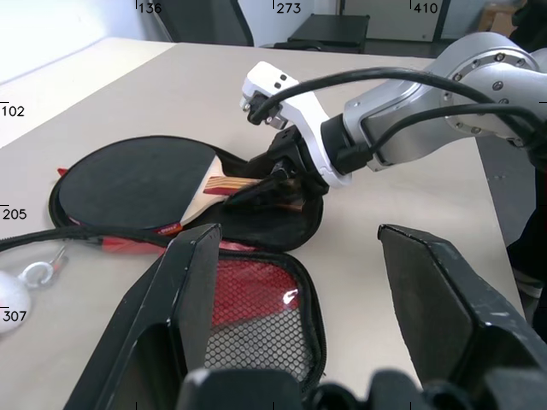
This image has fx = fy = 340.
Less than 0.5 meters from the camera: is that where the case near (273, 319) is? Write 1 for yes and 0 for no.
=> 1
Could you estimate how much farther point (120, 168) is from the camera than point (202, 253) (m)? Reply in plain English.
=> 0.284 meters farther.
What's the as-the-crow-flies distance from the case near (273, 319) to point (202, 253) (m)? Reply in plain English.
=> The distance is about 0.170 meters.
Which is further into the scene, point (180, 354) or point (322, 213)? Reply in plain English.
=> It's point (322, 213).
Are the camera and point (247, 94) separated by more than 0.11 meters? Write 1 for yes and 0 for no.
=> 1
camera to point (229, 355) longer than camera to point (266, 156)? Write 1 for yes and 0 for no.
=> 0
